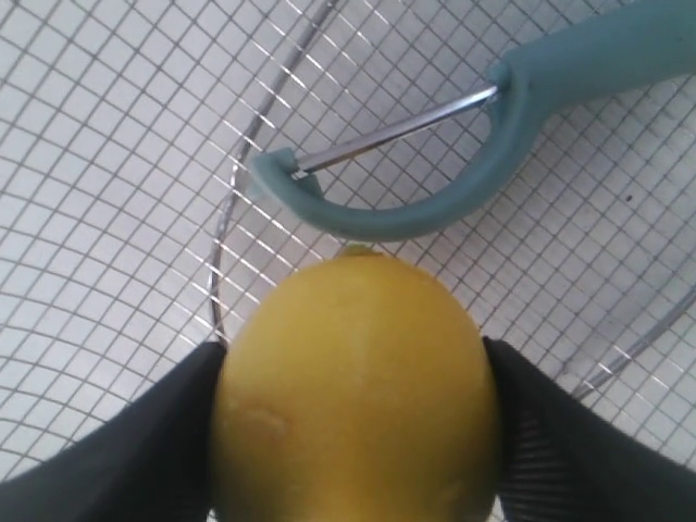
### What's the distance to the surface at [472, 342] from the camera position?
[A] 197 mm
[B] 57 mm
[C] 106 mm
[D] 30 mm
[C] 106 mm

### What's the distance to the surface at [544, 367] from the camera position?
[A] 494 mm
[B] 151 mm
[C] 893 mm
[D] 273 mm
[B] 151 mm

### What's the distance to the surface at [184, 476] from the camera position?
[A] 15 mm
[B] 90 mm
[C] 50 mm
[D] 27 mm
[B] 90 mm

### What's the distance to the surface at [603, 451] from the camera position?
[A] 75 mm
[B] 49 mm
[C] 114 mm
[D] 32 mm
[A] 75 mm

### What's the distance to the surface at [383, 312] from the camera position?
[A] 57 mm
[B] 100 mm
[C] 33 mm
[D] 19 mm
[B] 100 mm

